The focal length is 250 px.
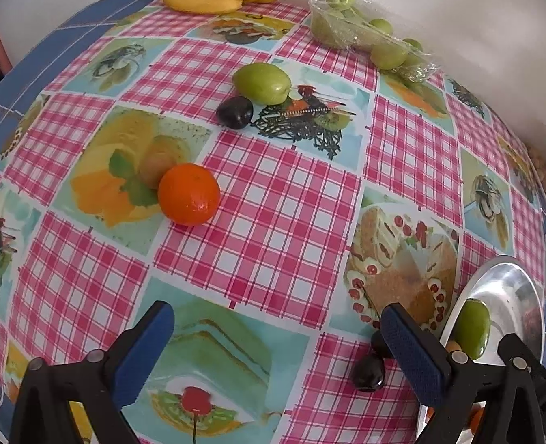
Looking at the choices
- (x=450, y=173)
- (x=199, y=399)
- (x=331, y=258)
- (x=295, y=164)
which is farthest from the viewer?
(x=450, y=173)

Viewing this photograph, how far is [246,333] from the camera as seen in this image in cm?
14.8

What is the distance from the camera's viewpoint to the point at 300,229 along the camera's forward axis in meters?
0.178

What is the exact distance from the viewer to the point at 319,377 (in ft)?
0.471

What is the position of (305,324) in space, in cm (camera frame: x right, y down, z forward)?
(2.1, 6.8, 15.6)

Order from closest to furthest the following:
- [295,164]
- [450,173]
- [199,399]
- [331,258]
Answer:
[199,399]
[331,258]
[295,164]
[450,173]

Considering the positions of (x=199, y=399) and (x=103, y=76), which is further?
(x=103, y=76)

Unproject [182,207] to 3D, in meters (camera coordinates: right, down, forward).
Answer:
(-0.054, -0.009, 0.143)

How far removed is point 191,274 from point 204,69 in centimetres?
21.0

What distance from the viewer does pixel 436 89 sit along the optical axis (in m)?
0.284

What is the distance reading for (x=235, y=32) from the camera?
0.254 m

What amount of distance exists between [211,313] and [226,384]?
50mm

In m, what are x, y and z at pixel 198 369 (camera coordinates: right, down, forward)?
(-0.048, 0.094, 0.135)

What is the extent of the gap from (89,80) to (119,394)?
326mm

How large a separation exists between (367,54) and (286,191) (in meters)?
0.232

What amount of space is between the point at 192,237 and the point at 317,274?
0.090 m

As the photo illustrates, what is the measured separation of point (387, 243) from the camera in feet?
0.600

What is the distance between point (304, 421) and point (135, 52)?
0.417 meters

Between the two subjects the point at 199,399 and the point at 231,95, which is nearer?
the point at 199,399

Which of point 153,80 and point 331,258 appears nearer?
point 331,258

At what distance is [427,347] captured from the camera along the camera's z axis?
0.068 metres

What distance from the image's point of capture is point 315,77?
23.5cm

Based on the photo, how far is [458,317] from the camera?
15.0cm
